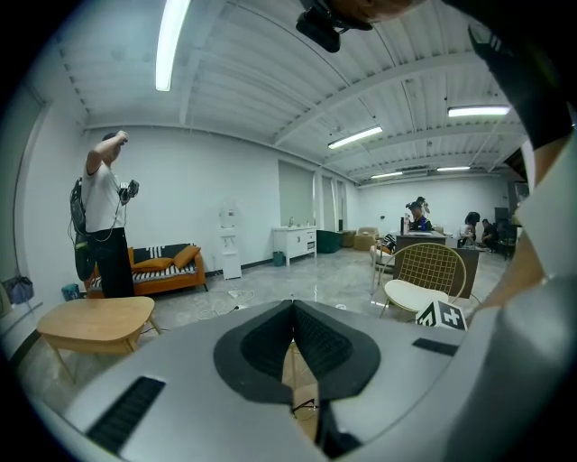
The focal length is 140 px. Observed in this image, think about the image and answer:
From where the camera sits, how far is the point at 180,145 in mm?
1781

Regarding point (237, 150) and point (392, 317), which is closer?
point (392, 317)

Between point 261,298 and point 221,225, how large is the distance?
4.511ft

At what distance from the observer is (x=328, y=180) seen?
470.4 centimetres

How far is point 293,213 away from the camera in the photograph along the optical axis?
3.624 m

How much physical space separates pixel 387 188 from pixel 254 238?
5.598 m

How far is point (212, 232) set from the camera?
7.478 feet

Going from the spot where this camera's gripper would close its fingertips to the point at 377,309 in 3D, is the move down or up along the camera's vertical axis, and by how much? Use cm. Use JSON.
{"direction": "down", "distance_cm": 76.9}

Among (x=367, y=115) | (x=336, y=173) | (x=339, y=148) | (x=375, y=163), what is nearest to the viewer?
(x=367, y=115)

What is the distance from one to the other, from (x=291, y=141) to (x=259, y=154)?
0.894 meters

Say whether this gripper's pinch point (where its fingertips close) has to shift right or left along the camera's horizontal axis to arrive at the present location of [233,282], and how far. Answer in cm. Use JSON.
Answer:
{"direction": "left", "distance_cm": 93.5}

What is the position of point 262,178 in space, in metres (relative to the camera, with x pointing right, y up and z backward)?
(-0.652, 1.210, -2.910)

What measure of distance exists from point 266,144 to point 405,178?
532.0 centimetres

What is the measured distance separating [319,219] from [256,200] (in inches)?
87.99

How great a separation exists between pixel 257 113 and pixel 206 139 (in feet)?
3.556

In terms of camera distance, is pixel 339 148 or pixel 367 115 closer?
pixel 367 115

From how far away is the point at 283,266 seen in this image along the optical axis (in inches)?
110.20

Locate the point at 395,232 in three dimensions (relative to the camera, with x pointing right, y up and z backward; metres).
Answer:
(4.281, -0.007, -4.889)

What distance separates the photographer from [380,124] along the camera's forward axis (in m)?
2.125

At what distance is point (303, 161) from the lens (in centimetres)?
377.2

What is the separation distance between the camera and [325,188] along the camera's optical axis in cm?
457.1

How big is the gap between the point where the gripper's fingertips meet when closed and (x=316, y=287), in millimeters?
1922

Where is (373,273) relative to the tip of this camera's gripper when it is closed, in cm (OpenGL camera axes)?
(101.5, -47.0, -141.8)

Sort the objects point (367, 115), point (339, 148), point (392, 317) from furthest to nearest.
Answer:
point (339, 148) → point (367, 115) → point (392, 317)

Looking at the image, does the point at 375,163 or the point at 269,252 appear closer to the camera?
the point at 269,252

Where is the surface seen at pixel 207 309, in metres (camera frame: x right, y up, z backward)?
(-0.953, -0.873, -1.290)

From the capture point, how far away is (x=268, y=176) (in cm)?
300.3
